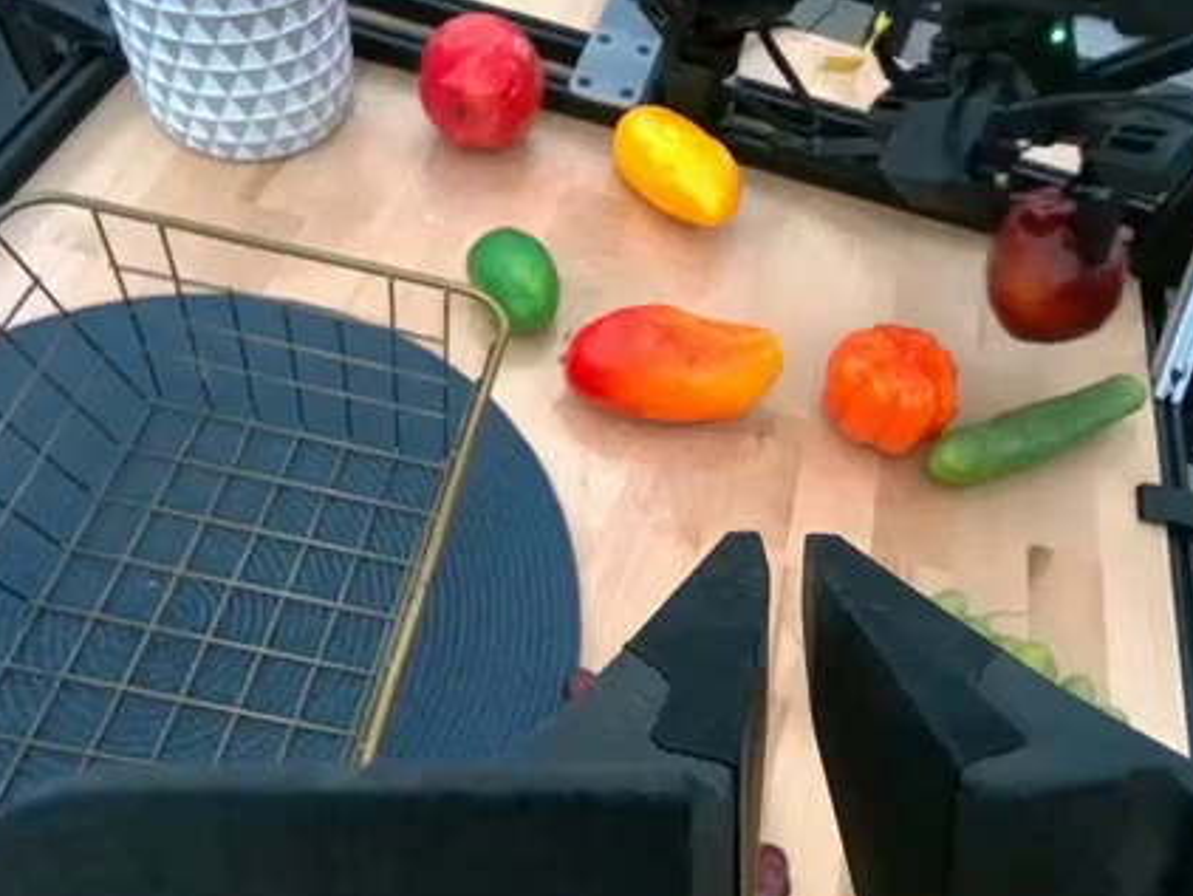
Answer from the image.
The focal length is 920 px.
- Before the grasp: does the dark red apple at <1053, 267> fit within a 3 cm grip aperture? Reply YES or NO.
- NO
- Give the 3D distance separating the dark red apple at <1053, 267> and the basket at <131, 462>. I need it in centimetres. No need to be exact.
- Roughly 49 cm in a straight line.
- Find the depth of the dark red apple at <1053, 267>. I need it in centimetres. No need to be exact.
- Roughly 50 cm.
